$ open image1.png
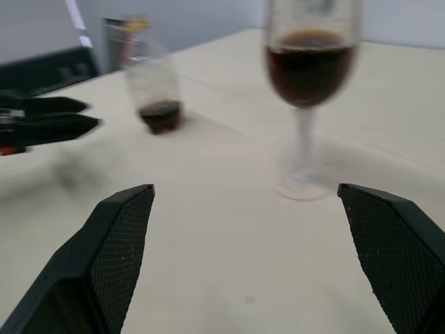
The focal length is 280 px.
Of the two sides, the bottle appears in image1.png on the left.
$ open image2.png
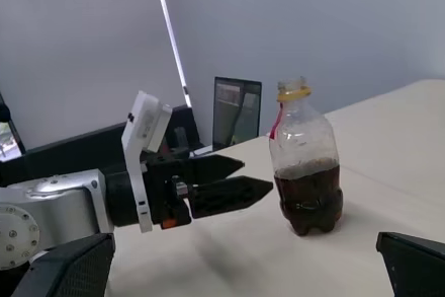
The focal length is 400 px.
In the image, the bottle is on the right.
